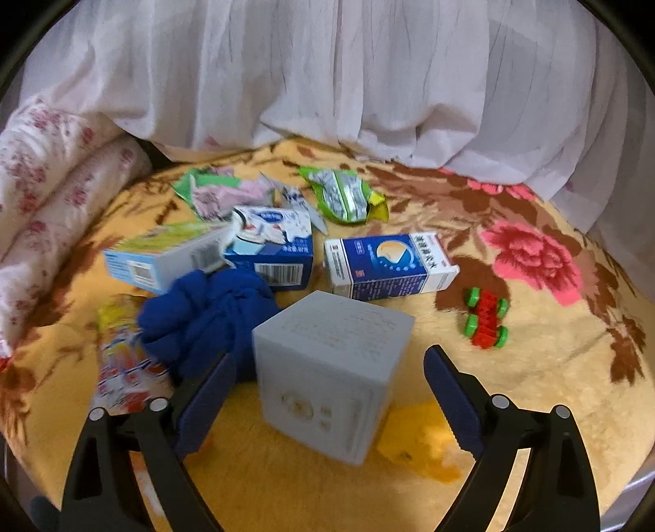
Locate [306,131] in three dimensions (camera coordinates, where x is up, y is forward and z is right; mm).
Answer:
(284, 405, -43)

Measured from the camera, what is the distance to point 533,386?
13.9 cm

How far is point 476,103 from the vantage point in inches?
11.76

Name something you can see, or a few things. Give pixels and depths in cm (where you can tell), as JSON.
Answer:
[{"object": "blue cloth ball", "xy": [208, 319], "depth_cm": 13.1}, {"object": "yellow floral blanket", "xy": [552, 388]}, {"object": "yellow wrapper", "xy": [425, 446], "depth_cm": 9.9}, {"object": "snack packet", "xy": [122, 360], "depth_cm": 10.8}, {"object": "light blue box", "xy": [163, 257], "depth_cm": 13.5}, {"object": "milk carton", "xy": [274, 249], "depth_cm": 18.4}]

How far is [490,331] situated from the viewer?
175 mm

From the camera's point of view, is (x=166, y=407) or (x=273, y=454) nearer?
(x=166, y=407)

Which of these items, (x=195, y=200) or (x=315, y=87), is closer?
(x=195, y=200)

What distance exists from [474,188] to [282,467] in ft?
1.616

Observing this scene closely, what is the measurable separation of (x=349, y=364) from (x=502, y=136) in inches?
21.84

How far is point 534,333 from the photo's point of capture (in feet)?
0.607

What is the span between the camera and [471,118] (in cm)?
31.9

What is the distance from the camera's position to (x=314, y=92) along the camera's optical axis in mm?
339

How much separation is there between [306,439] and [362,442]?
3.1 cm

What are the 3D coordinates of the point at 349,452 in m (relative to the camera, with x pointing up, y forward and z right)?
(-0.079, 0.098, 0.009)

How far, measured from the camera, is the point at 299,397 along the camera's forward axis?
9.9cm

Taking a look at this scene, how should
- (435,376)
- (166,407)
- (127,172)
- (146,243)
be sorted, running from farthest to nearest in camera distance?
(127,172) > (146,243) > (435,376) > (166,407)

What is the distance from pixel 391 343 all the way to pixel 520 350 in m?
0.165

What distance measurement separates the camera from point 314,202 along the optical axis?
0.320 m
